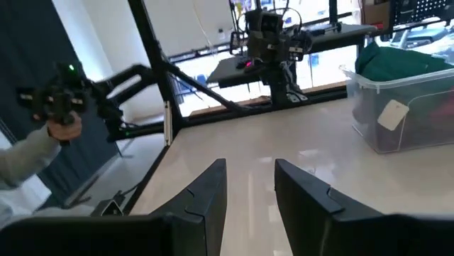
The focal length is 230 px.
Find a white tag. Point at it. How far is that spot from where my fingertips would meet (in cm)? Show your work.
Where the fingertips would meet: pixel (251, 168), depth ≈ 10.9 cm
White tag: pixel (394, 112), depth ≈ 40.9 cm
Ahead = object depth - fingertip depth = 40.9 - 10.9 = 30.0 cm
Right of the fingertips ≈ 28.8 cm
Down from the fingertips ≈ -4.7 cm
Total distance = √(ahead² + right² + down²) = √(30.0² + 28.8² + (-4.7)²) = 41.9 cm
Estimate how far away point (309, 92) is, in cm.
82.2
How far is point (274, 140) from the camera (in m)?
0.612
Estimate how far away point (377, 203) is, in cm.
35.5
